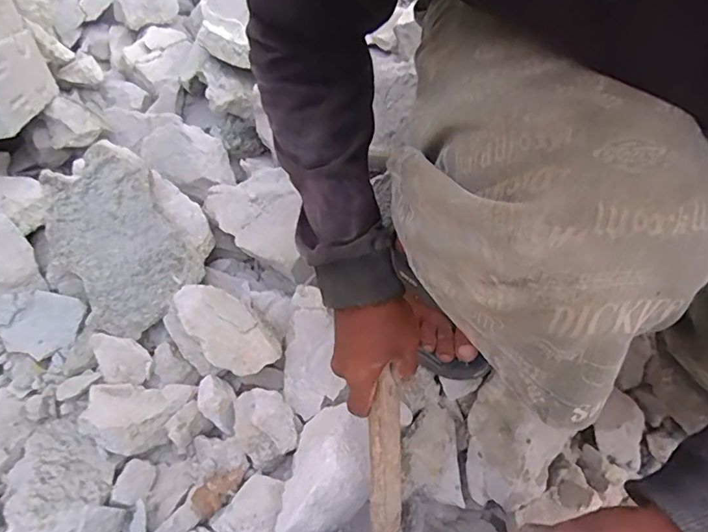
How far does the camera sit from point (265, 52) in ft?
1.233

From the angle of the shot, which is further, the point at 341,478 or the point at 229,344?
the point at 229,344

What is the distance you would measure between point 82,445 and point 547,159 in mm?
582

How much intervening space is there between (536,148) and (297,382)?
0.456m

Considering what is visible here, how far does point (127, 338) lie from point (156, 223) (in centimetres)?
14.2

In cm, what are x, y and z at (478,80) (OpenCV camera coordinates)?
(6.0, -8.9, 24.6)

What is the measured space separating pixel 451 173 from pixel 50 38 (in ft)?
2.657

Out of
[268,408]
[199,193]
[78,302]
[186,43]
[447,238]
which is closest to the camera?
[447,238]

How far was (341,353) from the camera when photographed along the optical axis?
44.3 cm

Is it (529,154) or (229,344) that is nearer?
(529,154)

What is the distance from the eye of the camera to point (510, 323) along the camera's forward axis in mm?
223

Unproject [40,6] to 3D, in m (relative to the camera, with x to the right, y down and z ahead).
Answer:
(-0.483, -0.401, 0.783)

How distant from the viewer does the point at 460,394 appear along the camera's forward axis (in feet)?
1.850

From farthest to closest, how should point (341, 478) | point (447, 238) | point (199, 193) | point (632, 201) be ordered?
point (199, 193) > point (341, 478) > point (447, 238) > point (632, 201)

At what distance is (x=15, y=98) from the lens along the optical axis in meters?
0.678

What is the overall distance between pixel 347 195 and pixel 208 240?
331 millimetres

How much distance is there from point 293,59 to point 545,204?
244mm

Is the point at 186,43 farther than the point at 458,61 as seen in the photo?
Yes

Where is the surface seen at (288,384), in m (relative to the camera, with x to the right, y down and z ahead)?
(-0.077, 0.138, 0.602)

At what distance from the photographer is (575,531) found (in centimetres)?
31.5

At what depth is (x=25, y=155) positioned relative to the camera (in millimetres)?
814

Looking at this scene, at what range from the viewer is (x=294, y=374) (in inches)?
23.49

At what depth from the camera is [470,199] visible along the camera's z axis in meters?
0.215
